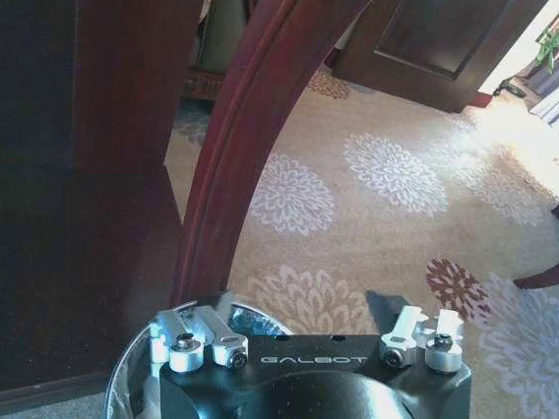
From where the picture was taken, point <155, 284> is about 67.0 cm away.
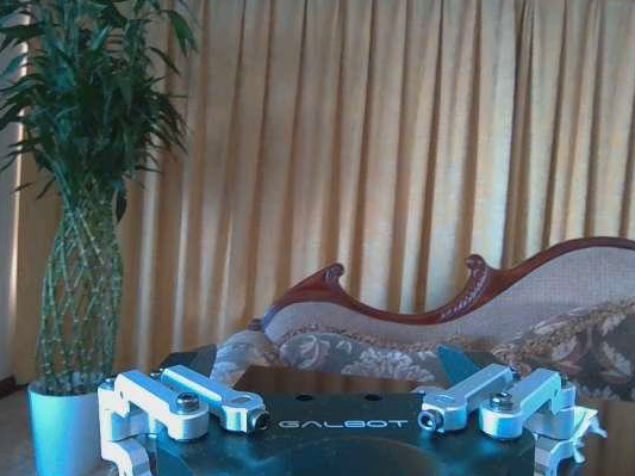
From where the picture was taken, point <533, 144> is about 241.8 cm away.
